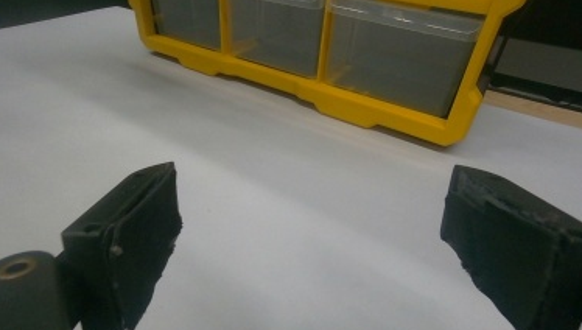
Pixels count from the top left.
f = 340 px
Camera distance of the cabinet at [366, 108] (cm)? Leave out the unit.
30.2
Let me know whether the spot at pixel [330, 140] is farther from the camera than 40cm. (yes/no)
no
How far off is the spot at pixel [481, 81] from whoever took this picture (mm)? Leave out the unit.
258
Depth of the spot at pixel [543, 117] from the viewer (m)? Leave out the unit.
0.356
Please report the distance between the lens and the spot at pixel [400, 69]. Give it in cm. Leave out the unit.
28.2
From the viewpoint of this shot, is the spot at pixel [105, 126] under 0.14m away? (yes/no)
no
